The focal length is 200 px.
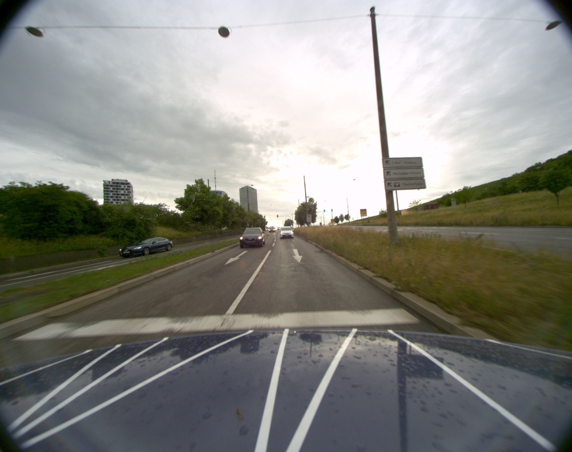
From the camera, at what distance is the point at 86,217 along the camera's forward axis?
673 inches

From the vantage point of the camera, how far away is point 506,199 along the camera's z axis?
39096 mm

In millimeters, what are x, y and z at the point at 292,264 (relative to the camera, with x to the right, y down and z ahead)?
(281, 1693, 8852)

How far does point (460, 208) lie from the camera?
139 ft

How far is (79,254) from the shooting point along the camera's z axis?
14.1 m

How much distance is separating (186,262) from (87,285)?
3.81 m

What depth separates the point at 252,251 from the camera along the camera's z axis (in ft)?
45.6

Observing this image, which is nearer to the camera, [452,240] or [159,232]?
[452,240]

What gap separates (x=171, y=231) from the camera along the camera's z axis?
90.8 feet

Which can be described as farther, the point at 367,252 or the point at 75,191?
the point at 75,191

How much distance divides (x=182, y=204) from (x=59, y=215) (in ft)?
68.7

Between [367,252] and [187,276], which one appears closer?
[187,276]

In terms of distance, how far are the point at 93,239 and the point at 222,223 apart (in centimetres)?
2954

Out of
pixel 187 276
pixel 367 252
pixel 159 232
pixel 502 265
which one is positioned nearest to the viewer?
pixel 502 265

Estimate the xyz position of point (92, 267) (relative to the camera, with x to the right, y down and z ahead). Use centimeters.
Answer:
(-1159, 248, 1206)

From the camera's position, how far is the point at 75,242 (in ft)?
49.7

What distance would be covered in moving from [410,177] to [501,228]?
15927mm

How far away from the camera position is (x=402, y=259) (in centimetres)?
634

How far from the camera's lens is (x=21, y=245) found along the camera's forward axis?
41.1 feet

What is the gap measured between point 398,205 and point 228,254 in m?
40.2

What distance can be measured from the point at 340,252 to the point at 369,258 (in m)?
1.57

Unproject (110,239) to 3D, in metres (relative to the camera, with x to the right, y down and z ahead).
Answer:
(-15.23, 1.18, 17.49)

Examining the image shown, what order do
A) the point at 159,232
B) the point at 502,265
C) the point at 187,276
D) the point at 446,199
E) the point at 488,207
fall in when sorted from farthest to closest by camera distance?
1. the point at 446,199
2. the point at 488,207
3. the point at 159,232
4. the point at 187,276
5. the point at 502,265
